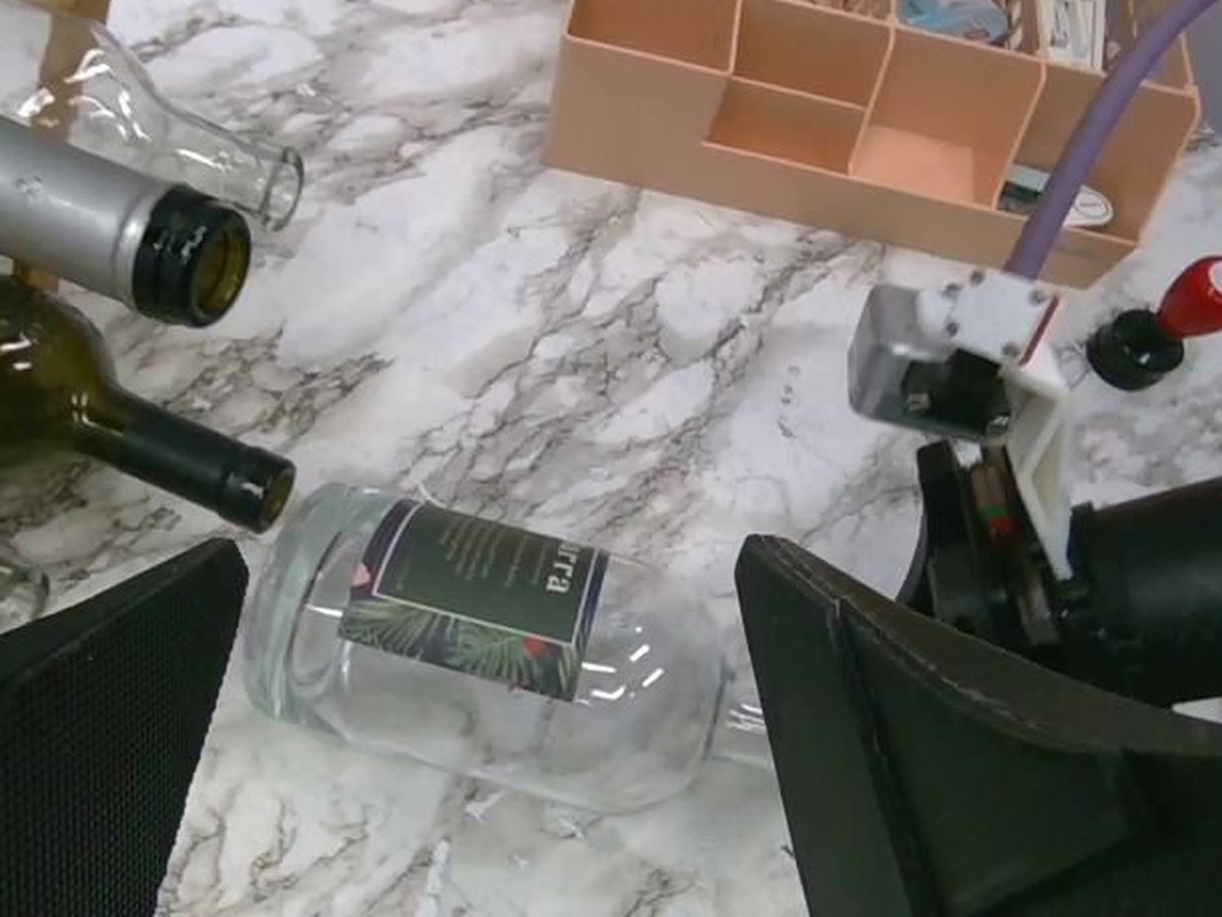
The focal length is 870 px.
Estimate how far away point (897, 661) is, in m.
0.090
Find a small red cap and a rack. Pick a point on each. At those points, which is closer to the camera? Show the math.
Small red cap: at (1212, 299), depth: about 41.3 cm
Rack: at (757, 99), depth: about 45.8 cm
Compare the depths: 41.3 < 45.8
Answer: small red cap
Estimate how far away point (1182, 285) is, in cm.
42.5
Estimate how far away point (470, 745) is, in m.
0.316
